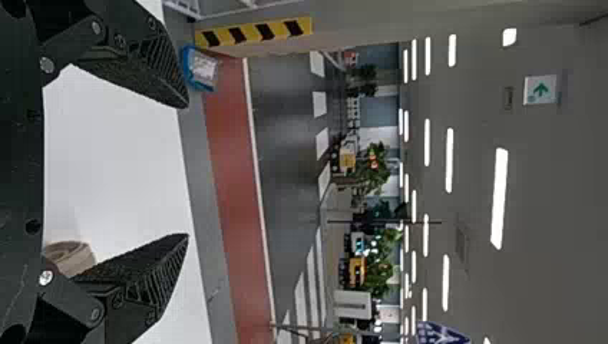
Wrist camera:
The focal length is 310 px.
[INFO] sensor-to-spot at (333, 112) distance: 9.88 m
[INFO] the towel seen at (72, 254) depth value: 0.34 m
[INFO] the spot at (456, 152) range from camera: 5.60 m
[INFO] the spot at (49, 101) distance to camera: 0.33 m
